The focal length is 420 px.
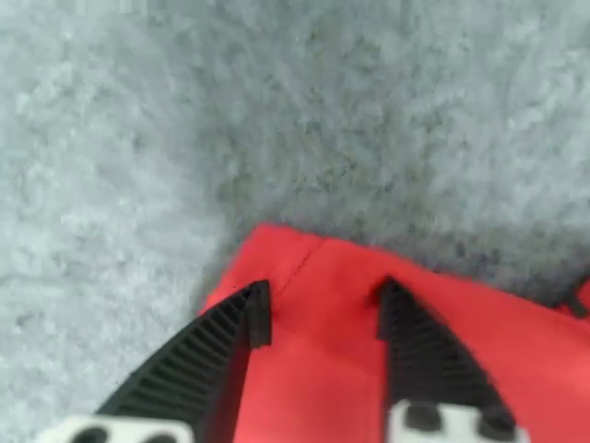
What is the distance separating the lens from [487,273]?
0.483 ft

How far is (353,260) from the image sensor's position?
0.435ft

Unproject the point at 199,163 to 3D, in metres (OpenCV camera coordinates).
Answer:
(-0.030, -0.019, 0.134)

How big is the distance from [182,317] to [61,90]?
85mm

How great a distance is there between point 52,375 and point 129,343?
0.114ft

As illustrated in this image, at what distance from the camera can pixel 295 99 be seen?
13.0 centimetres

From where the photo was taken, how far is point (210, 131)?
0.131 m

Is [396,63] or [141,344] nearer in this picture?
[396,63]

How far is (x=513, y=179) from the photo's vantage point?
0.137 meters

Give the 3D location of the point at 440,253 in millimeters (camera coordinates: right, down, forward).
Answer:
(50, 11, 142)

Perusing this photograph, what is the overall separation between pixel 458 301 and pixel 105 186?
119 millimetres

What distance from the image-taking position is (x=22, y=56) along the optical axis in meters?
0.127

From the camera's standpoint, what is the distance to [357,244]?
0.140m

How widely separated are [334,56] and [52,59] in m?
0.086

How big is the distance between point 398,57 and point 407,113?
0.055 ft

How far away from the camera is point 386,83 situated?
0.128 meters

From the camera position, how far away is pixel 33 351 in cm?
15.6

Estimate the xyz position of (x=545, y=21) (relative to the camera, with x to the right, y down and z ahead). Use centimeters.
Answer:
(7.5, -5.9, 12.3)

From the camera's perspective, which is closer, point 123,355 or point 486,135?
point 486,135

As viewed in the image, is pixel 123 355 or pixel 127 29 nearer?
pixel 127 29
